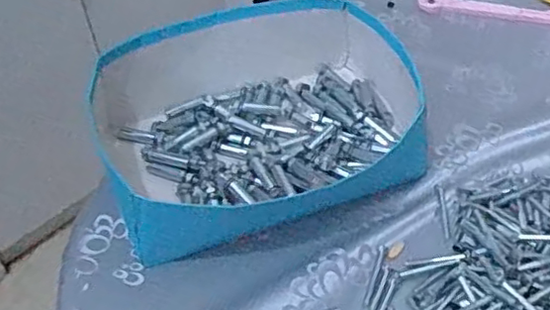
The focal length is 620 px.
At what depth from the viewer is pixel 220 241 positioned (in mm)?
561

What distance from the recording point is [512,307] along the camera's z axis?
1.552 ft

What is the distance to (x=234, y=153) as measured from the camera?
0.630m

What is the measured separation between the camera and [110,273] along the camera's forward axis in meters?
0.563

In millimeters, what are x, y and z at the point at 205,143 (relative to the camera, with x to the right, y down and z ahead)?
(-69, -12, 635)

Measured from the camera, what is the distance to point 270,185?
1.948 ft

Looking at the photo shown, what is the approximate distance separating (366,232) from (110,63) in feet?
0.980

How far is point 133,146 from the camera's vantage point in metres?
0.649

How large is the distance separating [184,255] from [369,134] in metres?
0.215

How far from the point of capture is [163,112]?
2.191 feet

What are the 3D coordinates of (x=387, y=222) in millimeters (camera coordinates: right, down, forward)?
(105, 62, 574)

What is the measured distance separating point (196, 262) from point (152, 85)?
20.6 cm

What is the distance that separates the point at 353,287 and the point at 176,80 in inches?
11.56

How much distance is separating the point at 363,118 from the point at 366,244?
0.143 m

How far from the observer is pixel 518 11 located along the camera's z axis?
0.783 m

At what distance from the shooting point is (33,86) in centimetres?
133.2

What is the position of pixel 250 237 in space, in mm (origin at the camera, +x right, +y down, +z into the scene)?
(-20, 73, 564)

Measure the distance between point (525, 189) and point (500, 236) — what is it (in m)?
0.076
